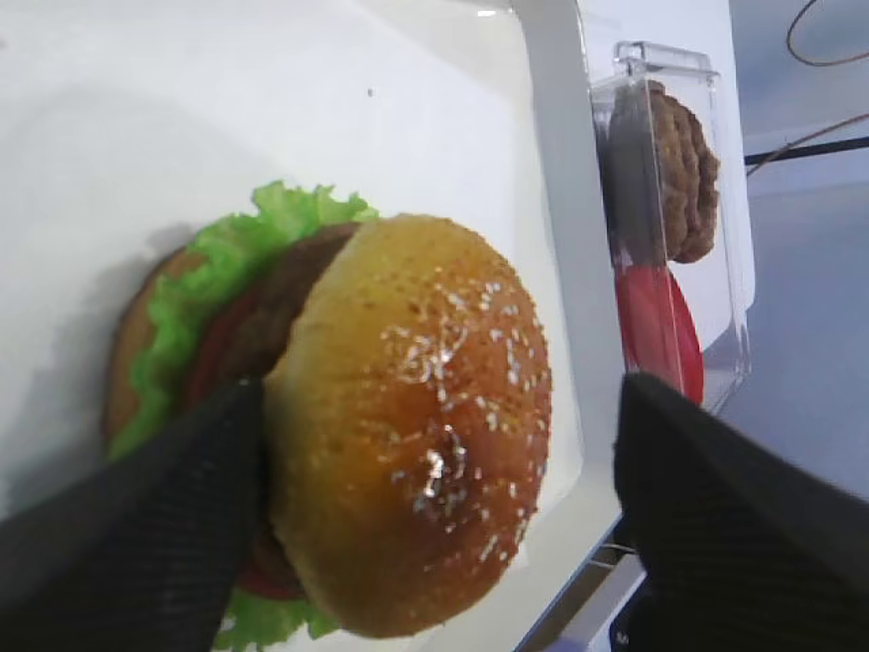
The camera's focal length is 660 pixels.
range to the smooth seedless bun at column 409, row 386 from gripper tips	2 centimetres
